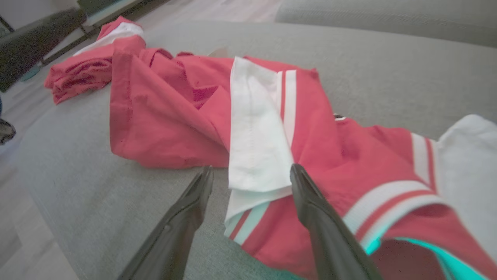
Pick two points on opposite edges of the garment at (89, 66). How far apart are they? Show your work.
Real span ≈ 20.8 cm
Edges: (52, 96), (140, 27)
Apparent span = sqrt((140 - 52)^2 + (96 - 27)^2) = 112 px
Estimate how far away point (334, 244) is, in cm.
6.5
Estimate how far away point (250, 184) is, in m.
0.131
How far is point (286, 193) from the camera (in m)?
0.126
